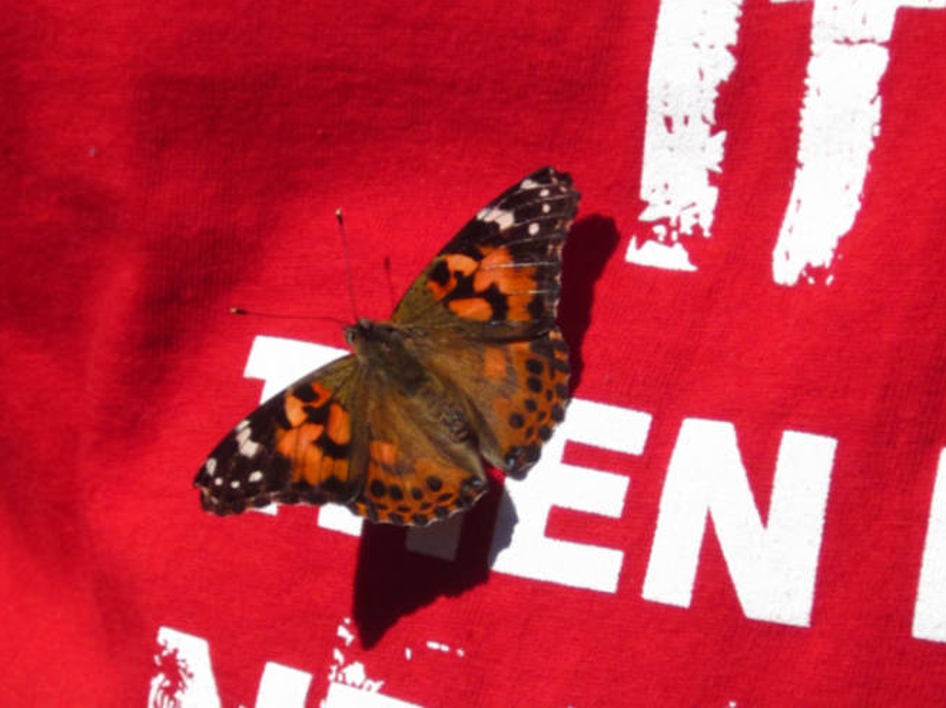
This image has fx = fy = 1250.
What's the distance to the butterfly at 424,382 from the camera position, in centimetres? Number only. 15.2
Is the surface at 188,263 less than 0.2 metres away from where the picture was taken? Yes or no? yes
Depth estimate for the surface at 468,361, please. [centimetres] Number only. 15.3
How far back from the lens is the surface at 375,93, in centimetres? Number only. 14.3
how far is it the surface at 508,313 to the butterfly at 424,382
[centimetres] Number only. 1.4
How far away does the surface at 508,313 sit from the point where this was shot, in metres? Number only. 0.147
